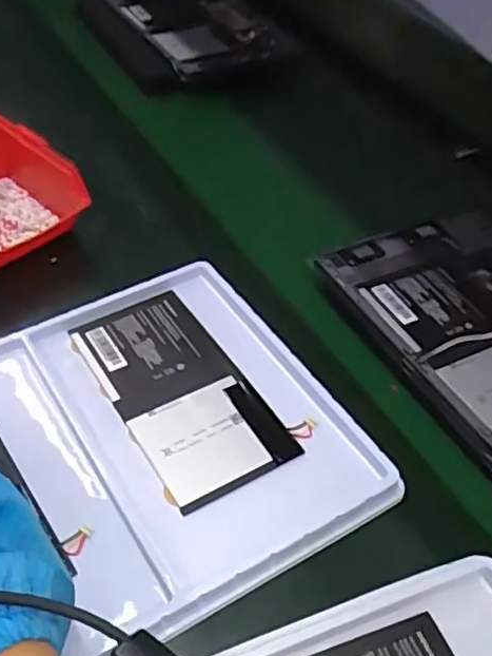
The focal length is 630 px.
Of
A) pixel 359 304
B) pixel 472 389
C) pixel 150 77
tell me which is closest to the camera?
pixel 472 389

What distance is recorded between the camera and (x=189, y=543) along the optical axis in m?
0.35

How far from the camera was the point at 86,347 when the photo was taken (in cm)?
46.0

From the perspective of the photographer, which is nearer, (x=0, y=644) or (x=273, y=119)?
(x=0, y=644)

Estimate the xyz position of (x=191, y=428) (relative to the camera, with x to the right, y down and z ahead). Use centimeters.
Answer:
(-3.6, 6.7, 41.1)

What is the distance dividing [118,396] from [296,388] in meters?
0.12

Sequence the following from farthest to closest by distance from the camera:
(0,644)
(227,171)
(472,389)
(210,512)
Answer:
(227,171) > (472,389) > (210,512) > (0,644)

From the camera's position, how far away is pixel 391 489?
0.40 metres

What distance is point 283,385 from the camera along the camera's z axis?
0.44 meters

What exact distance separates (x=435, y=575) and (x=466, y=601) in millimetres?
21

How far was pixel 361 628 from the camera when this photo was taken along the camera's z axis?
1.092 feet

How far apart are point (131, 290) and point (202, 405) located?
12.4 cm

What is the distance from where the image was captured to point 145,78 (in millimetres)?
786

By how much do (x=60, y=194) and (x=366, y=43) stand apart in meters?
0.46

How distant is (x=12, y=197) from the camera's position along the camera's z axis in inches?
22.81

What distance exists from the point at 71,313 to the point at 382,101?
1.903 ft

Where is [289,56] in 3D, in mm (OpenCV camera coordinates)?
(47, -313, 788)

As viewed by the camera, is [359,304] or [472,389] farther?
[359,304]

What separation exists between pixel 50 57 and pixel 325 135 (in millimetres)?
378

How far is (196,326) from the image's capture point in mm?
474

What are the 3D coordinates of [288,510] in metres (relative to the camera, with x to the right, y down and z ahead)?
(0.025, 0.110, 0.374)

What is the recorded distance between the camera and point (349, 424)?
0.42 metres

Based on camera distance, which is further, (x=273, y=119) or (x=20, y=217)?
(x=273, y=119)
